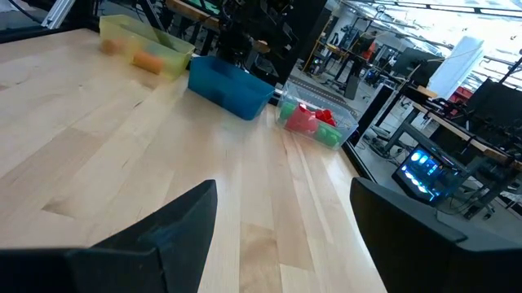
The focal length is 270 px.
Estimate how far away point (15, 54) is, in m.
0.416
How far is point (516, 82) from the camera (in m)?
3.310
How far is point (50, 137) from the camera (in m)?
0.303
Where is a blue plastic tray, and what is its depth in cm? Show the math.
Pixel: (232, 89)
Opposite edges: (190, 66), (264, 106)
Size in the image = √((264 − 190)² + (106 − 66)²) = 84 px
Actual size ≈ 18.2 cm
Distance = focal length × actual size / size in the image = 270 × 18.2 / 84 = 58.5 cm
